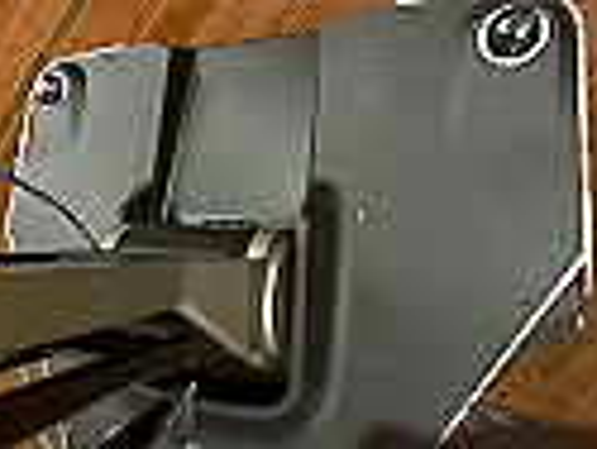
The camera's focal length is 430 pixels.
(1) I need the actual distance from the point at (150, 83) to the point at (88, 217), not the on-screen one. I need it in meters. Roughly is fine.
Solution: 0.18 m
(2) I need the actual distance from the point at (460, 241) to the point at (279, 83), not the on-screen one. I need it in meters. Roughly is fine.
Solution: 0.26 m
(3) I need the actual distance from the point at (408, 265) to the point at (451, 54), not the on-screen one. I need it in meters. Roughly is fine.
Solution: 0.20 m
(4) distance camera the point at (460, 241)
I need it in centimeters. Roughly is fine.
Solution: 38 cm
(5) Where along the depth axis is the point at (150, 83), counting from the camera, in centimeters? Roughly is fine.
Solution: 52 cm
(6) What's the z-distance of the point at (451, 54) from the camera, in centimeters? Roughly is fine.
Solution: 41 cm
